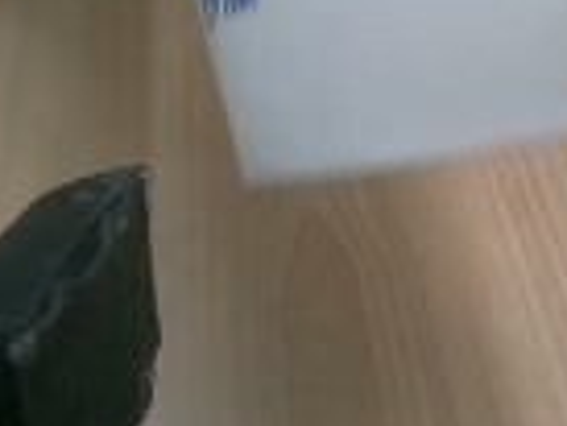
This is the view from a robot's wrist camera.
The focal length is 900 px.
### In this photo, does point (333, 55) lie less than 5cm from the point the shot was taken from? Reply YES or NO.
NO

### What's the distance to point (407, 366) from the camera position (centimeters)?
21.8cm

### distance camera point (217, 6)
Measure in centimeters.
8.5cm

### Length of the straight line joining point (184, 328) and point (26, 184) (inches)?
3.3in

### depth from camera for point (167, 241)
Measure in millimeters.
263mm

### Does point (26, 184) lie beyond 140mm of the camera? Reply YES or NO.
YES

